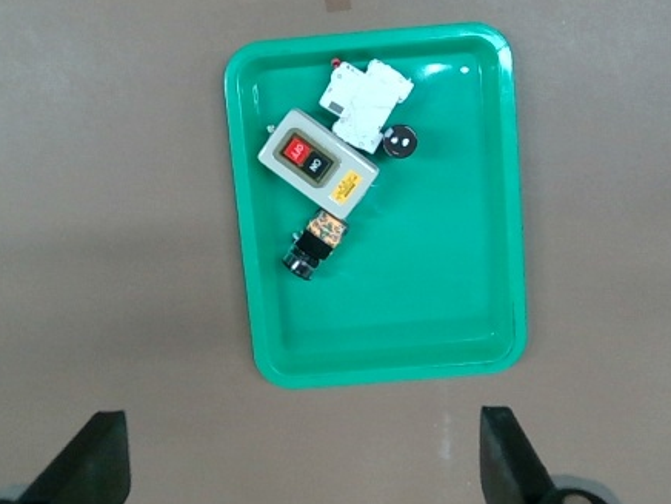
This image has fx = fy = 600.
To be horizontally centred in the photo, the green tray located at (x=464, y=279) would need to move left.
In this shot, the vertical image direction of the grey switch box located at (x=317, y=159) with respect to the green tray located at (x=464, y=279) is up.
The grey switch box located at (x=317, y=159) is placed, relative to the green tray located at (x=464, y=279), to the left in this shot.
